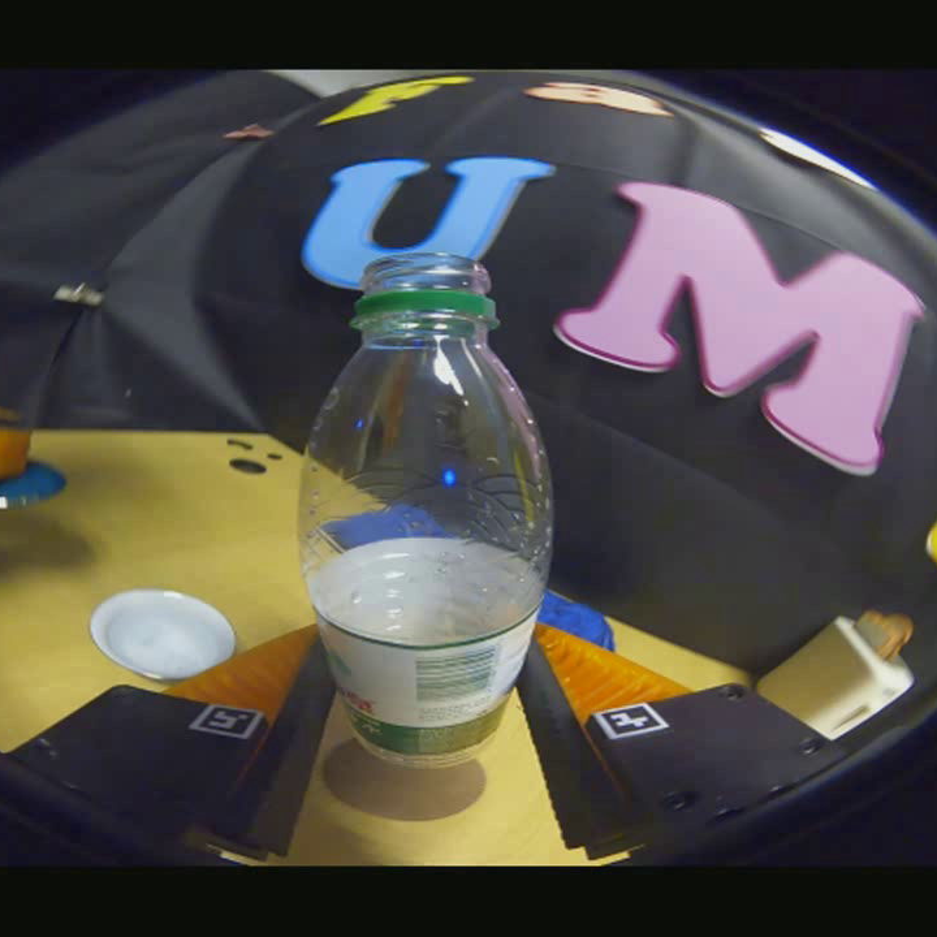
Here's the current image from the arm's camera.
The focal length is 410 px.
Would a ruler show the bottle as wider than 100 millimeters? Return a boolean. false
